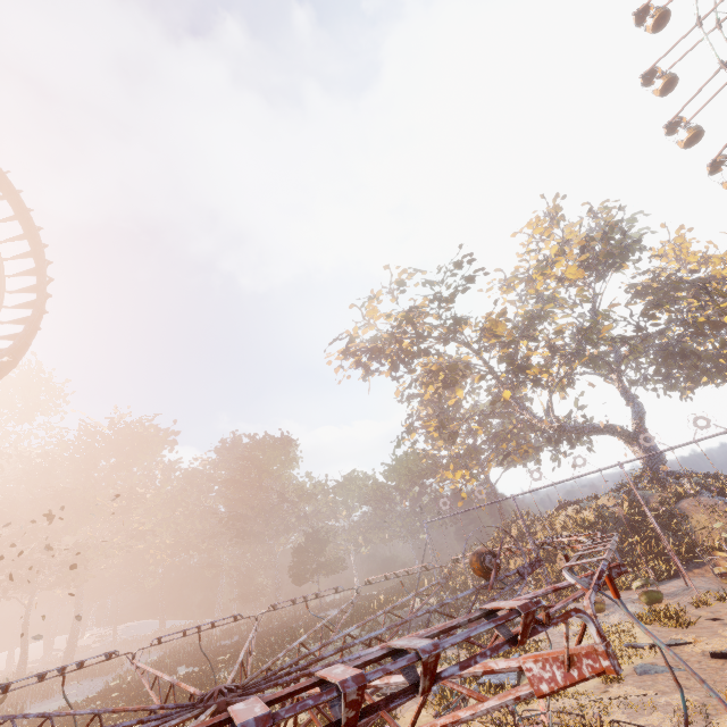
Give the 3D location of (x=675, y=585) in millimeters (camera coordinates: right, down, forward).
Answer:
(16151, 11503, 18828)

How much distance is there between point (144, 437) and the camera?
6316cm

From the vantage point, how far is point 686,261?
51594 mm

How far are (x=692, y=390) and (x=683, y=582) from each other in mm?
44968

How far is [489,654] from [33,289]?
22037 mm

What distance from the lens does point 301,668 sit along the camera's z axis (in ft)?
15.8

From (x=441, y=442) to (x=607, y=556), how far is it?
54114mm

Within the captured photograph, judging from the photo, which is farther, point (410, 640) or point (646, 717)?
point (646, 717)

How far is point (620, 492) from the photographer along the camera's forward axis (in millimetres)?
28281

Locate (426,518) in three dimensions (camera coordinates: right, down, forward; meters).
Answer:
(10.37, 25.51, 59.81)

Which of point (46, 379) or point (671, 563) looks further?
point (46, 379)

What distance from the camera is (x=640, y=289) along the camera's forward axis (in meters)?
56.4

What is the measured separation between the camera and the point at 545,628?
5.30ft

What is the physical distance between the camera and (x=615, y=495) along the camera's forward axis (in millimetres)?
27812

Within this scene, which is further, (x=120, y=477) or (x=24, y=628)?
(x=120, y=477)

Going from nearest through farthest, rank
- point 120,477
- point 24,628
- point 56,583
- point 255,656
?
point 255,656 → point 24,628 → point 56,583 → point 120,477

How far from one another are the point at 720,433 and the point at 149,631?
10242 centimetres

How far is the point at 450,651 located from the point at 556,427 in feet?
66.7

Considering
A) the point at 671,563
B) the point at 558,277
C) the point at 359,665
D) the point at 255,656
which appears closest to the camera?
the point at 359,665

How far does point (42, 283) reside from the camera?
15.6 meters

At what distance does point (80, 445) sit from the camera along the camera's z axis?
57.4 metres

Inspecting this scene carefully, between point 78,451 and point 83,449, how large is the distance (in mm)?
4794

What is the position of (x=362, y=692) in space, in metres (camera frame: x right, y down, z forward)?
(0.00, 1.04, 1.15)
